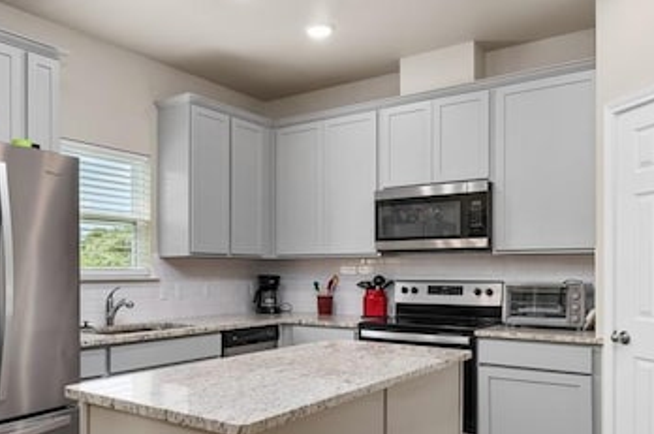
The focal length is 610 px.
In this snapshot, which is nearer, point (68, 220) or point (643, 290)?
point (68, 220)

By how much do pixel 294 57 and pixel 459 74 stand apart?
1.16 m

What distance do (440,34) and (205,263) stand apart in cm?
235

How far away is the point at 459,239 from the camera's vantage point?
4168mm

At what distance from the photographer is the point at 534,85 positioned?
4.00m

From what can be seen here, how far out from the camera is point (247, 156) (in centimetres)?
478

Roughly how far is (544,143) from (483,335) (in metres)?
1.23

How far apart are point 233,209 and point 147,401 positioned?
124 inches

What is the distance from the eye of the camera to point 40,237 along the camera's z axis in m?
2.55

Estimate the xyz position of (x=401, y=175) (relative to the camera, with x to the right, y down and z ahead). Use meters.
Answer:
(0.51, -0.28, 4.48)

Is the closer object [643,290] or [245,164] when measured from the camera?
[643,290]

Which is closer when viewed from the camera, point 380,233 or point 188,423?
point 188,423

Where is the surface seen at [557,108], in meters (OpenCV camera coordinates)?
(1.35, -0.64, 3.93)

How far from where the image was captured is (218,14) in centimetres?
372

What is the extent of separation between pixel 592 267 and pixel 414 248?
1094 mm

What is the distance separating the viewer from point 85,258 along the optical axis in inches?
149

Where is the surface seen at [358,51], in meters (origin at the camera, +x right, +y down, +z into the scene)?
(0.20, -1.16, 4.49)

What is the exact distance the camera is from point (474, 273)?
4458 millimetres

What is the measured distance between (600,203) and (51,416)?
2994 millimetres

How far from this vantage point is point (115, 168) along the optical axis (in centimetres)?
410

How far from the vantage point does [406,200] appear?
441 centimetres

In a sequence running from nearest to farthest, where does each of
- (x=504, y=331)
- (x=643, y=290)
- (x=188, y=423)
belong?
(x=188, y=423), (x=643, y=290), (x=504, y=331)

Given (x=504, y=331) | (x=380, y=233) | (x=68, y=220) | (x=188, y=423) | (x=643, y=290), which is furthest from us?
(x=380, y=233)
